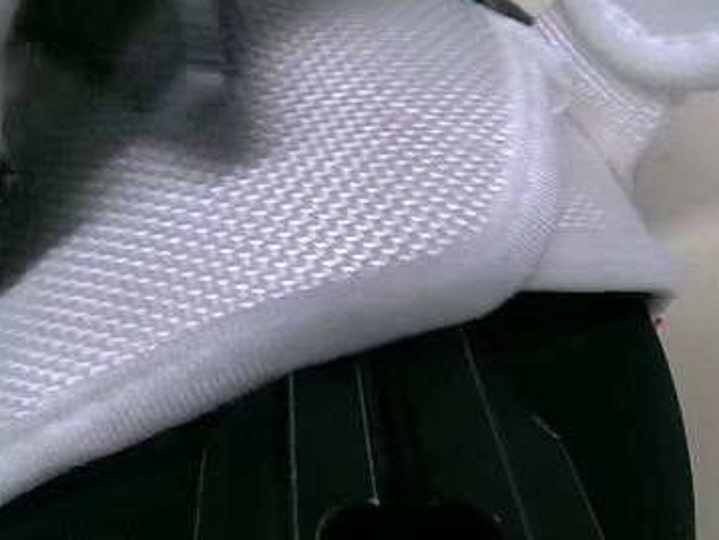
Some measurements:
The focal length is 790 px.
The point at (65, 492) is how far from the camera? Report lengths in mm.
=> 77mm
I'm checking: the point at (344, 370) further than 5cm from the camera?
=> yes
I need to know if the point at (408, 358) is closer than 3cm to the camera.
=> no
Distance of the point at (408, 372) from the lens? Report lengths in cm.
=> 7.2cm
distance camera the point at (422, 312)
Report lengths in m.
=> 0.073m
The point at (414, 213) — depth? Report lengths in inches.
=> 3.0in
